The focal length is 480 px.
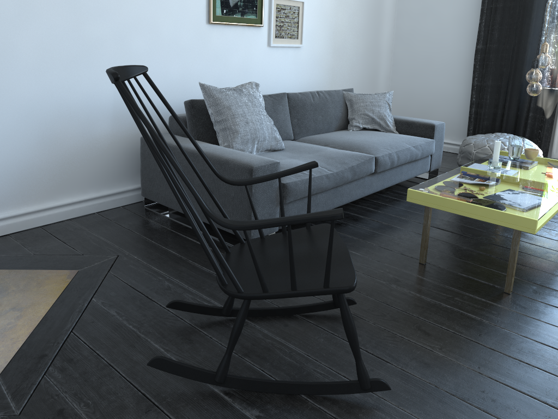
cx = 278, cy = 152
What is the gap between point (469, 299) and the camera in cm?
216

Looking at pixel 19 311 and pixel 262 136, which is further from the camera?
pixel 262 136

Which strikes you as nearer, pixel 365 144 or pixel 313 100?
pixel 365 144

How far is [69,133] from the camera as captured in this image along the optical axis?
286 centimetres

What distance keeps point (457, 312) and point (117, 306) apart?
144 centimetres

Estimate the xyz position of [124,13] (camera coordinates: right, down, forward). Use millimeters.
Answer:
(-964, -865, 2994)

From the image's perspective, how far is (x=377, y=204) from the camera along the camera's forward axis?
11.2ft

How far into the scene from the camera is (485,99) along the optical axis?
4748 millimetres

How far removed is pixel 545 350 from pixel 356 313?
713 mm

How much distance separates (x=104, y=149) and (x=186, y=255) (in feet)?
3.28

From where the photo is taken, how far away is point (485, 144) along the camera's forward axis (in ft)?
13.3

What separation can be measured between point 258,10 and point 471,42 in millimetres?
2419

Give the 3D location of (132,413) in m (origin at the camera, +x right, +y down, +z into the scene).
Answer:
(-0.44, 0.78, 1.43)

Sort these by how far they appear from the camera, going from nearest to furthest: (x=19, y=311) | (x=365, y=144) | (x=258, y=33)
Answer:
(x=19, y=311), (x=365, y=144), (x=258, y=33)

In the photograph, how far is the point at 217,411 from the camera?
1.45 m

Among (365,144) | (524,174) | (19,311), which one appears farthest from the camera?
(524,174)

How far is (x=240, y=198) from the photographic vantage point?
8.23 ft

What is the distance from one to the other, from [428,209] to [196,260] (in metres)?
1.20

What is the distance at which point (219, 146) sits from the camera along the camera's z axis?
284 centimetres

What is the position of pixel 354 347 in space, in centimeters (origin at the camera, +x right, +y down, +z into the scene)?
(24, 61, 150)

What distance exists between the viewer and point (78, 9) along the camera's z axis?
109 inches

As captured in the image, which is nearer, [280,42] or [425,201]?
[425,201]

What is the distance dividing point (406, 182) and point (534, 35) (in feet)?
6.18
